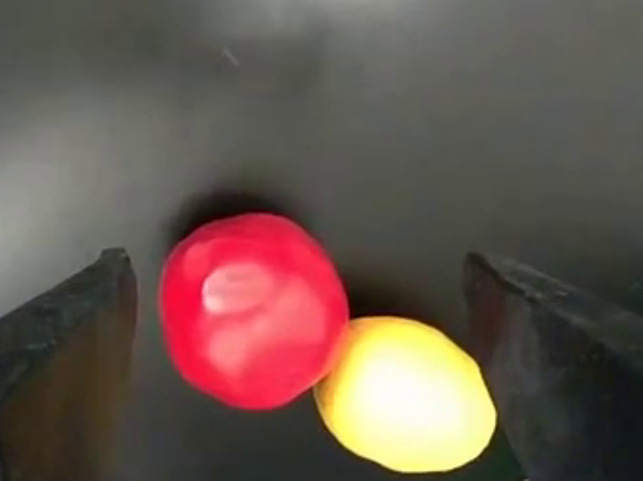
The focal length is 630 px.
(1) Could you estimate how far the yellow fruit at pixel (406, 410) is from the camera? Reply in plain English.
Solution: About 23.5 centimetres.
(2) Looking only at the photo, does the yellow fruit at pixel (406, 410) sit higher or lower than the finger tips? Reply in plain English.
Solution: The yellow fruit at pixel (406, 410) is lower in the photo.
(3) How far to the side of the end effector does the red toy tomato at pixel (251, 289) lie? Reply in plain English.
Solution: That's 0.9 centimetres to the left.
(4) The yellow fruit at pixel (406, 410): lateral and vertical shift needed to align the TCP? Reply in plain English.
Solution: That's 5.0 centimetres to the right and 11.0 centimetres down.
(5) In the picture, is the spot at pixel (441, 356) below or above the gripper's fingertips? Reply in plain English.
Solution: In the picture, the spot at pixel (441, 356) is below the gripper's fingertips.
